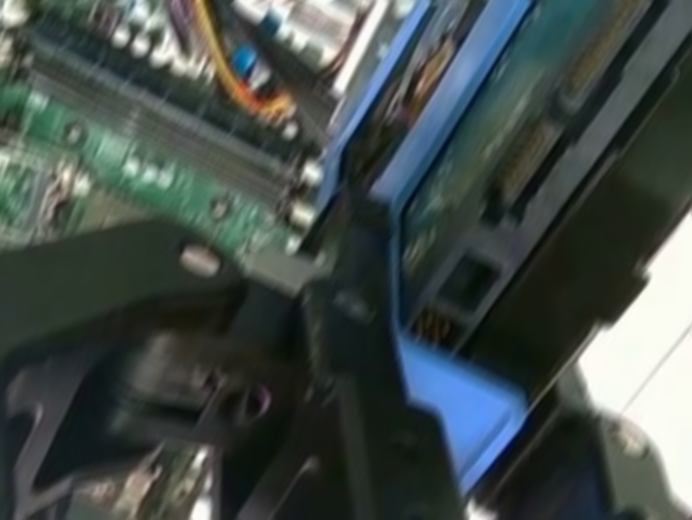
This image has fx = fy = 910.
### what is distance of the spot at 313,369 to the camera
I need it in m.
0.109

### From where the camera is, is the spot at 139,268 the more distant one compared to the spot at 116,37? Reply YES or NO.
NO

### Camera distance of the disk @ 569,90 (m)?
0.121

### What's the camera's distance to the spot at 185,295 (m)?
0.107

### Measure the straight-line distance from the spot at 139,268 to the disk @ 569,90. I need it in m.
0.060

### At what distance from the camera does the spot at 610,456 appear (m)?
0.118

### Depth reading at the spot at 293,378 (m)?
0.115

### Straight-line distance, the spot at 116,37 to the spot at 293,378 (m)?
0.326

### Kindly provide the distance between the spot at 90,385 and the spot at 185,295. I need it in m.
0.015

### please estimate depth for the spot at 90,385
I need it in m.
0.106

